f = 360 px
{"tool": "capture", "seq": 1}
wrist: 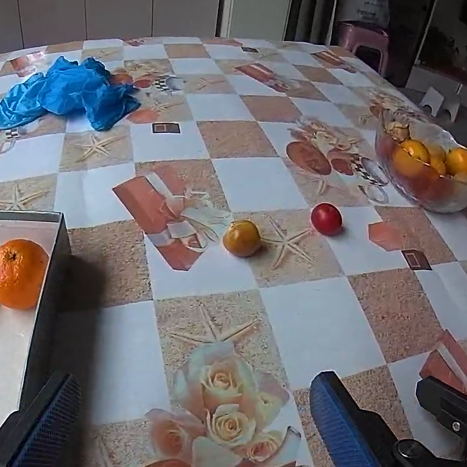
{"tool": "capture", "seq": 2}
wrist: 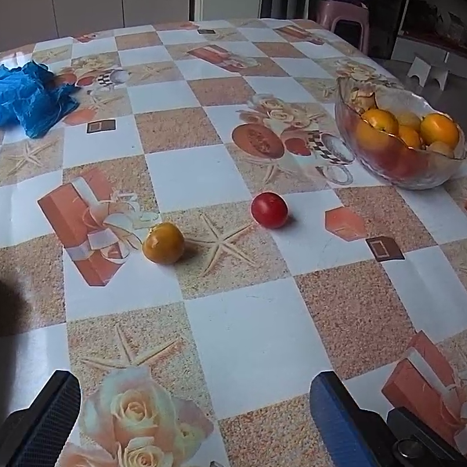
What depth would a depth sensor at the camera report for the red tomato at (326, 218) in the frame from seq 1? 238 mm
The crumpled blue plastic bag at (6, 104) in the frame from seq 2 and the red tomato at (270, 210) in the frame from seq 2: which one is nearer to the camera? the red tomato
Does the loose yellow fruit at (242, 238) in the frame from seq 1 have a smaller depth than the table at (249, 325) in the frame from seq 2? no
